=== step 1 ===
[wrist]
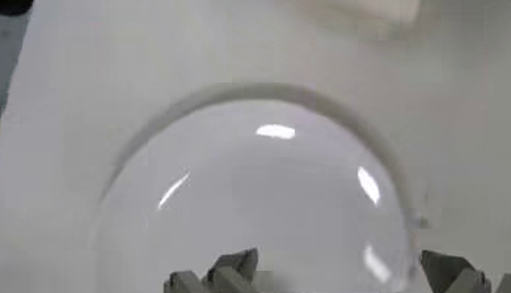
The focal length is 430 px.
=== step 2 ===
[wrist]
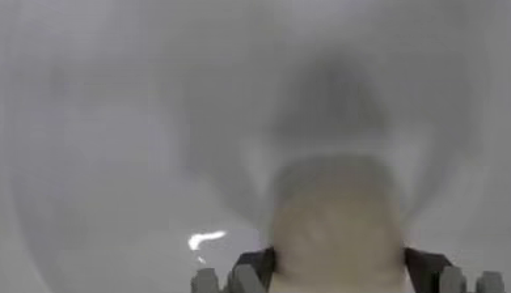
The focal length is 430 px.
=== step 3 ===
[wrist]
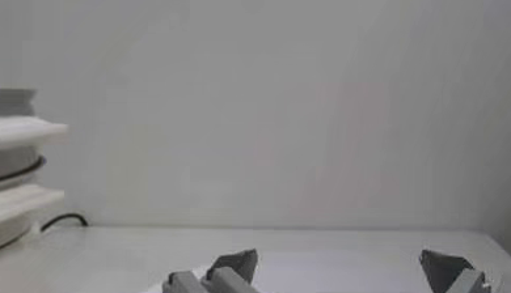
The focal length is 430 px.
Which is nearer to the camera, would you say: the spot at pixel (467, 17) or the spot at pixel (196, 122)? the spot at pixel (467, 17)
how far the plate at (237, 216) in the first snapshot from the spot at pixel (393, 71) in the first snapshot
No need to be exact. 235 mm
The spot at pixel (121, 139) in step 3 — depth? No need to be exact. 703 mm
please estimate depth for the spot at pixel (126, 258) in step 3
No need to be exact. 595 mm
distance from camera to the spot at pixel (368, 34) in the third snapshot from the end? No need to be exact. 471 mm
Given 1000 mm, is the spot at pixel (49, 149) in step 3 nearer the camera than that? yes
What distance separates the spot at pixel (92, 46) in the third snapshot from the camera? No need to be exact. 688 mm
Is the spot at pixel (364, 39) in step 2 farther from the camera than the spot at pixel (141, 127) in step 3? no
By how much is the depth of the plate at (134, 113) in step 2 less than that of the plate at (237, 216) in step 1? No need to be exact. 204 mm
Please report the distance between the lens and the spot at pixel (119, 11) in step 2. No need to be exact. 239 mm
